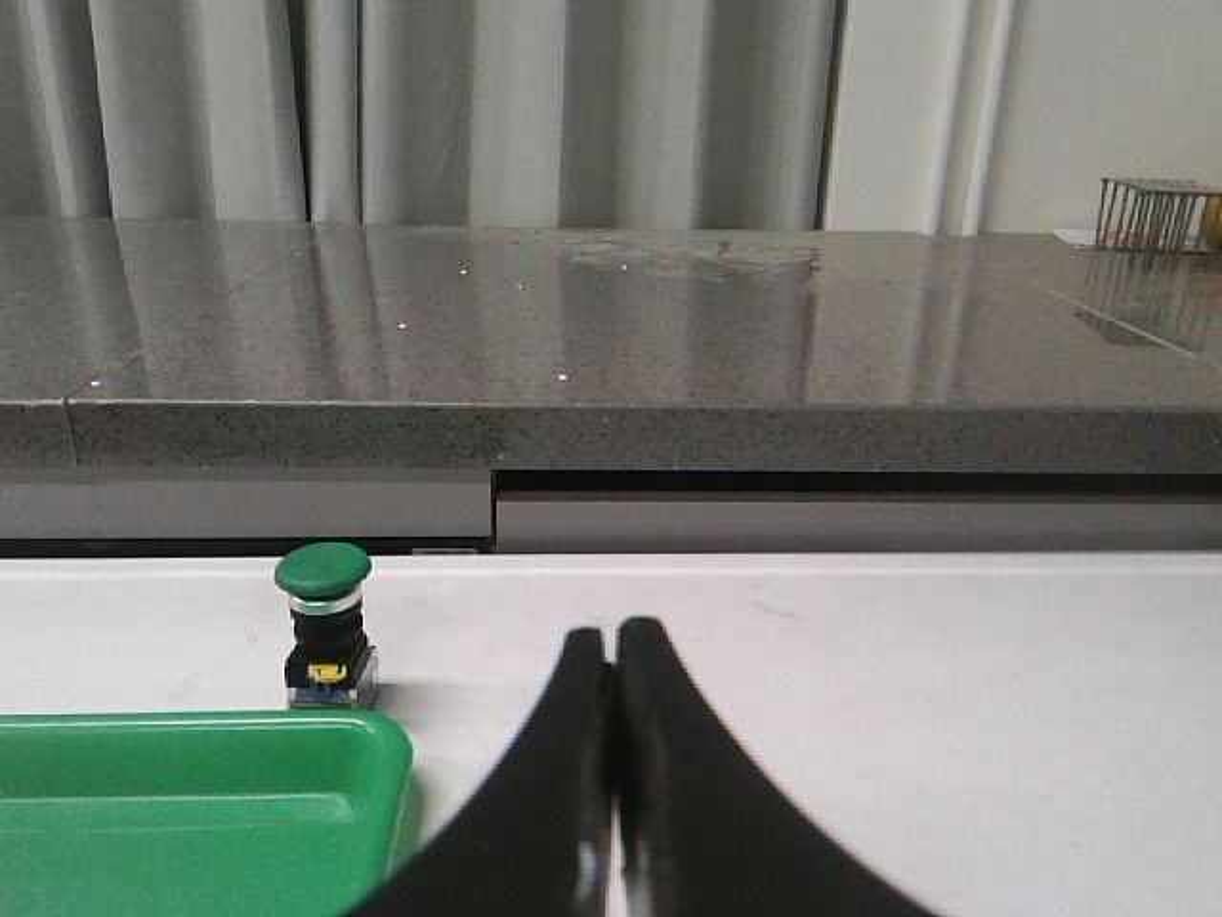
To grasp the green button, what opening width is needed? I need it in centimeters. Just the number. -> 3.7
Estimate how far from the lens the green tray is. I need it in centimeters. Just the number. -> 36.7
